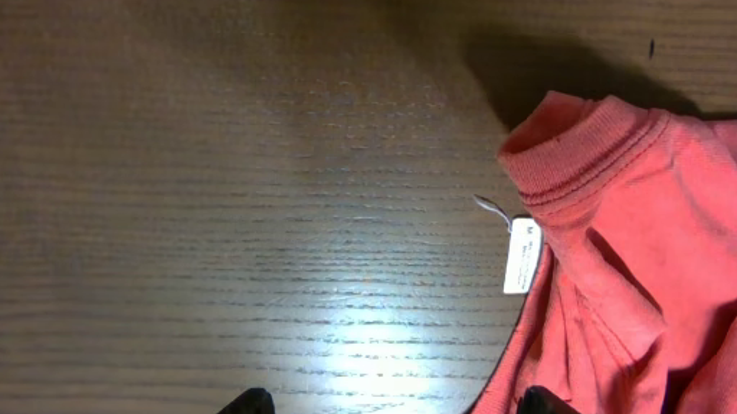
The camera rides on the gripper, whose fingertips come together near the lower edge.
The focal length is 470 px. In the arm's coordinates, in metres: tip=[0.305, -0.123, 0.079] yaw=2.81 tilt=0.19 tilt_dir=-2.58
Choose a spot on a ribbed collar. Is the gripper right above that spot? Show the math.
Ribbed collar: pixel (566, 145)
Going straight down, the gripper lands at: (367, 262)
Offset right in the picture ≈ 0.053 m
Offset up in the picture ≈ 0.049 m
Picture right, in the arm's axes = (cos(yaw), sin(yaw)) = (cos(2.81), sin(2.81)) = (-0.946, 0.326)
Picture up, in the arm's axes = (-sin(yaw), cos(yaw)) = (-0.326, -0.946)
Move = offset right × picture right + offset up × picture up = 0.053 × (-0.946, 0.326) + 0.049 × (-0.326, -0.946) = (-0.066, -0.029) m
New position = tip + move = (0.305, -0.123) + (-0.066, -0.029) = (0.239, -0.152) m
Distance to move = √((-0.066)² + (-0.029)²) = 0.072 m
Lined up (within 0.02 m)? 0.072 ≥ 0.02, so no
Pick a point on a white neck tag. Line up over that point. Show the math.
White neck tag: pixel (523, 256)
Going straight down, the gripper lands at: (367, 262)
Offset right in the picture ≈ 0.061 m
Offset up in the picture ≈ 0.001 m
Picture right, in the arm's axes = (cos(yaw), sin(yaw)) = (cos(2.81), sin(2.81)) = (-0.946, 0.326)
Picture up, in the arm's axes = (-sin(yaw), cos(yaw)) = (-0.326, -0.946)
Move = offset right × picture right + offset up × picture up = 0.061 × (-0.946, 0.326) + 0.001 × (-0.326, -0.946) = (-0.058, 0.019) m
New position = tip + move = (0.305, -0.123) + (-0.058, 0.019) = (0.247, -0.104) m
Distance to move = √((-0.058)² + 0.019²) = 0.061 m
Lined up before moving (within 0.02 m)? 0.061 ≥ 0.02, so no
